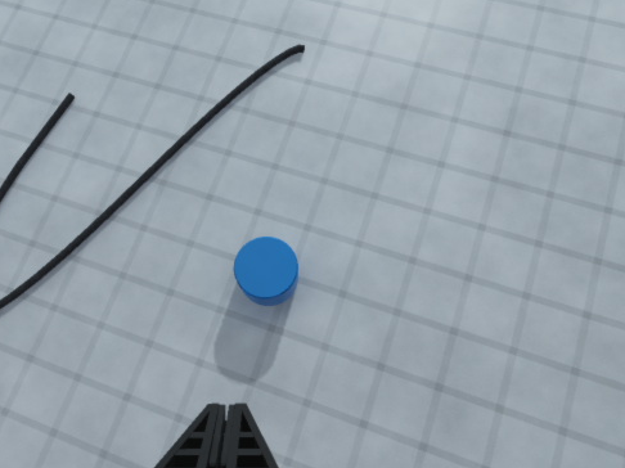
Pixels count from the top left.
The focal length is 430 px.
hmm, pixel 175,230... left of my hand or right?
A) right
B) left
B
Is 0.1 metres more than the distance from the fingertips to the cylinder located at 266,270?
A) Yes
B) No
B
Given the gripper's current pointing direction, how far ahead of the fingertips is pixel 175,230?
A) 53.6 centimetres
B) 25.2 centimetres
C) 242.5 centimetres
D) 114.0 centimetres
B
